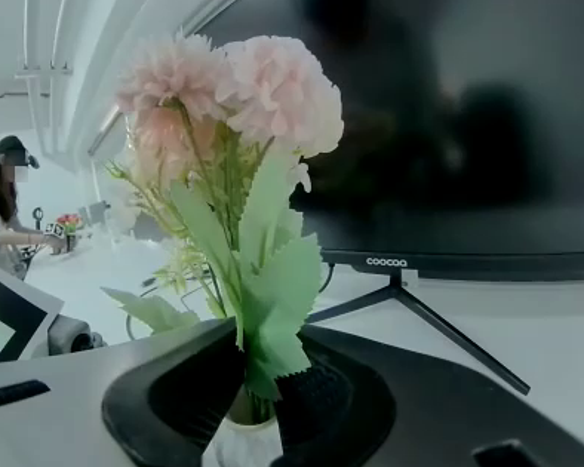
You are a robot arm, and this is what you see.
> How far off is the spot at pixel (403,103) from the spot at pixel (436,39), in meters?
0.065
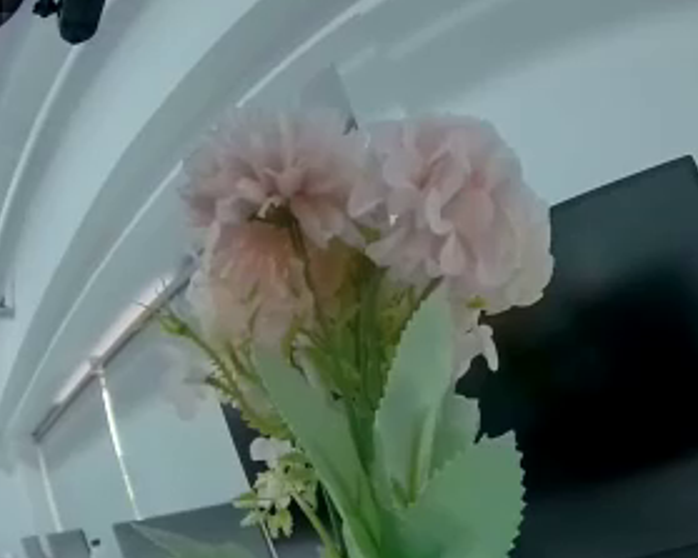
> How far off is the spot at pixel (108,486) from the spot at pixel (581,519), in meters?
2.157
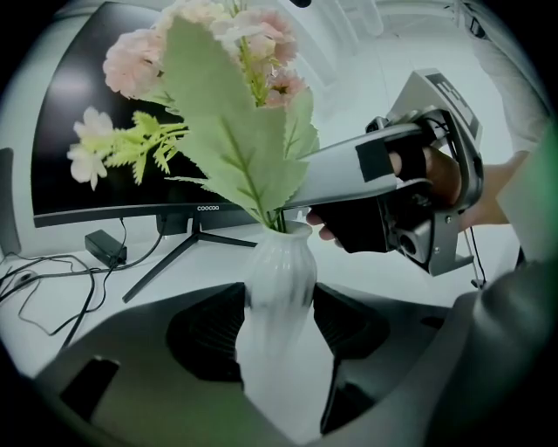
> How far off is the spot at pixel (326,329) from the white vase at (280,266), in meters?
0.057
